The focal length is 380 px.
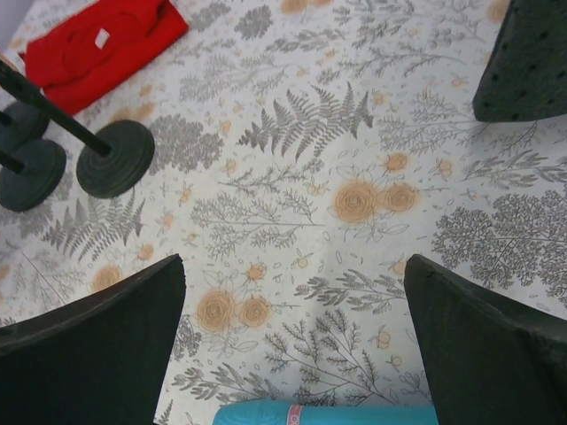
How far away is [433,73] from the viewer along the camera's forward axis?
0.395 m

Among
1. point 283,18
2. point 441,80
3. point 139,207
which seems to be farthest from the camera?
point 283,18

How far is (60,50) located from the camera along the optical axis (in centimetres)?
61.6

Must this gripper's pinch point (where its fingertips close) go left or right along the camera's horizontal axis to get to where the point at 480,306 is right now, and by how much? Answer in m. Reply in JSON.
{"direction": "right", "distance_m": 0.042}

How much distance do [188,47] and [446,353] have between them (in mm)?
559

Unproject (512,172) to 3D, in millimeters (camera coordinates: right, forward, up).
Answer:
(200, 327, 35)

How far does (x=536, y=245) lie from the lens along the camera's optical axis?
29.7 cm

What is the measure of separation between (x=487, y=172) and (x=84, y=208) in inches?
18.26

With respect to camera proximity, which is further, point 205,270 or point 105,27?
point 105,27

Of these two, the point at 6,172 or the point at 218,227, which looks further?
the point at 6,172

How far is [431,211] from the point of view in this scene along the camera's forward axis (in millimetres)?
338

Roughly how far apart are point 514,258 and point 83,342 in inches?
12.39

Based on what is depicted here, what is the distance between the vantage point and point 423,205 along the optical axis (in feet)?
1.125

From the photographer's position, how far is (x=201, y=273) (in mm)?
394

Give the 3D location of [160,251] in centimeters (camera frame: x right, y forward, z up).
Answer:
(-13.4, 42.4, -4.3)

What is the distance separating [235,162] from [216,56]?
0.602ft

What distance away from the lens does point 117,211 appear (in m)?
0.472

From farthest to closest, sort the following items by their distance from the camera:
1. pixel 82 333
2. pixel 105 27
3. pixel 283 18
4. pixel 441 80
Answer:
1. pixel 105 27
2. pixel 283 18
3. pixel 441 80
4. pixel 82 333

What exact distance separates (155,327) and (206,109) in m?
0.410

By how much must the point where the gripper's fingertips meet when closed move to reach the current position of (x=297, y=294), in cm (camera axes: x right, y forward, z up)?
(0.9, 20.1, -5.5)

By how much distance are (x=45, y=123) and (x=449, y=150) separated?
0.575 metres

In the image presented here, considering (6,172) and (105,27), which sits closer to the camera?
(6,172)

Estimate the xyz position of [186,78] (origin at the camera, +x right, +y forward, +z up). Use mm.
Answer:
(-132, 528, 183)

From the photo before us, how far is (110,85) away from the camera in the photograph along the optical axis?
1.871 feet

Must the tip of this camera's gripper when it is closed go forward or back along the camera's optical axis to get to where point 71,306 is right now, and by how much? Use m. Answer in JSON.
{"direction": "back", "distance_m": 0.054}

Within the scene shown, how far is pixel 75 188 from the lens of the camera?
516mm

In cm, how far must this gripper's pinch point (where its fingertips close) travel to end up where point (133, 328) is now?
6.4
